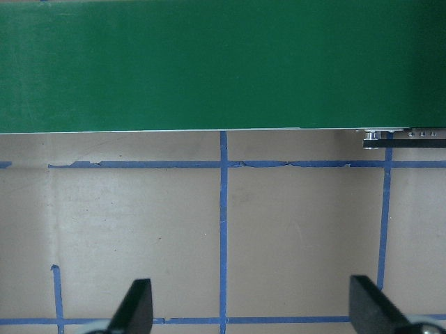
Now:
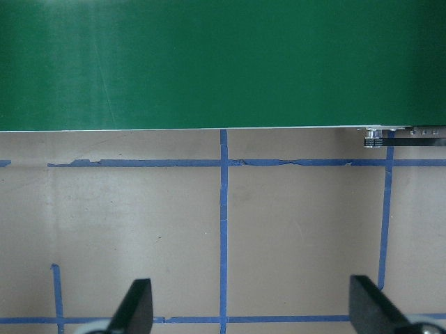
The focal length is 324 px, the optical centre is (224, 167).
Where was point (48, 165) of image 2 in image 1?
[48, 166]
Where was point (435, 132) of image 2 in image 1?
[433, 134]
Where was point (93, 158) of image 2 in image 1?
[93, 160]
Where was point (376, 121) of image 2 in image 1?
[375, 122]
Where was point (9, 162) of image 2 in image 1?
[9, 163]
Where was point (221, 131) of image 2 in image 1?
[221, 133]
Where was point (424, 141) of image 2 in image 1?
[422, 143]
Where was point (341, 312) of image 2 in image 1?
[341, 313]
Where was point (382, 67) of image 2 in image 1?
[381, 69]
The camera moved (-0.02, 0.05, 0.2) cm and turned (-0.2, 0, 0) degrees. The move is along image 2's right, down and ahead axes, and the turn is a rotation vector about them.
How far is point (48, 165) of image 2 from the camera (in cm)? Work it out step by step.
Same point in image 1: (48, 166)
Lens distortion: small
Without the rotation = (48, 166) rotated by (0.2, 0, 0) degrees = (48, 165)
Parallax in x = 48 - 48 = 0 px, too small to triangulate
Depth ≈ 45.9 cm
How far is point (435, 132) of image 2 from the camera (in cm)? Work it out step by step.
Same point in image 1: (433, 134)
Lens distortion: small
Without the rotation = (433, 134) rotated by (0.2, 0, 0) degrees = (433, 133)
Parallax in x = 433 - 435 = -2 px, too small to triangulate
Depth ≈ 39.7 cm
